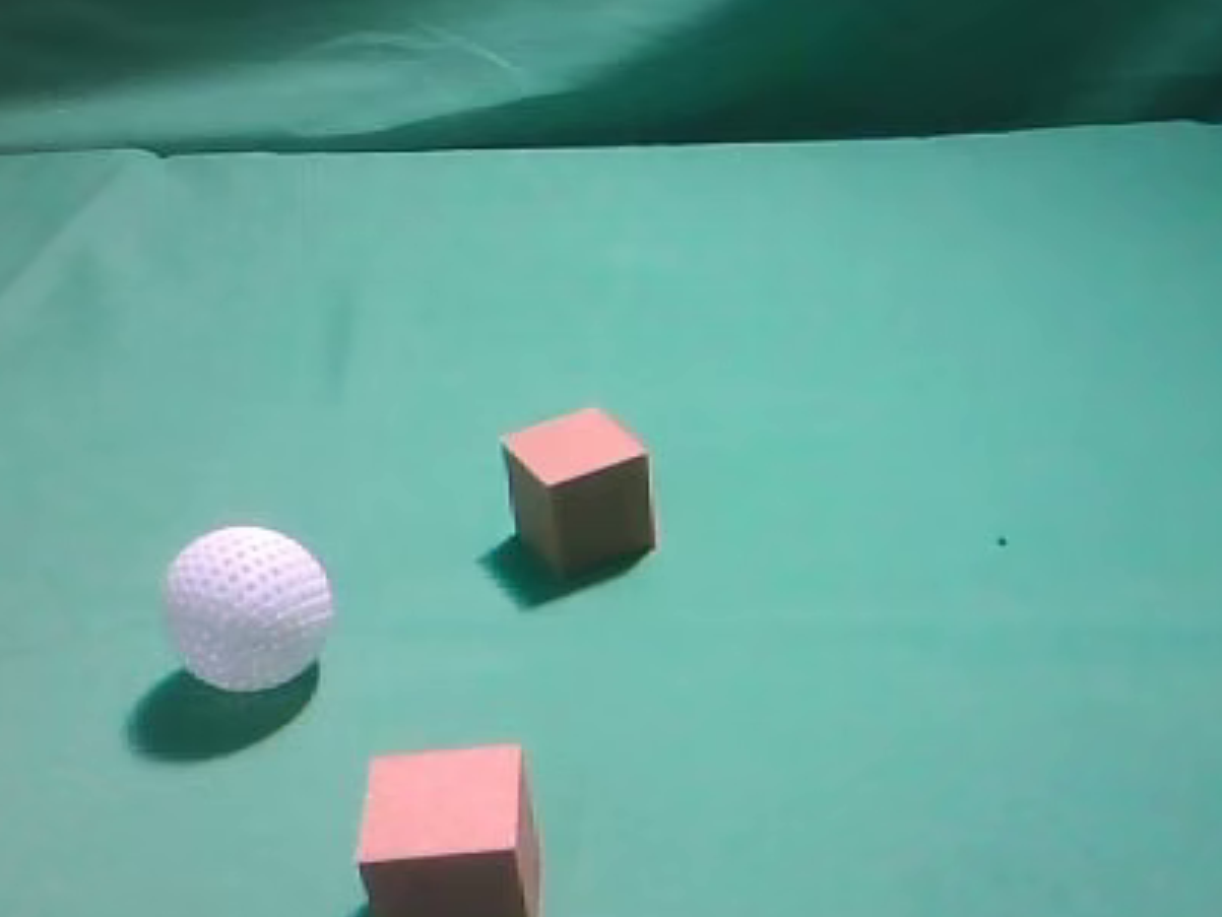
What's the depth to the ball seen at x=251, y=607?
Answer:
It's 34.8 centimeters away.
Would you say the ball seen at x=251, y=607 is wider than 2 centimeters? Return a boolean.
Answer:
True
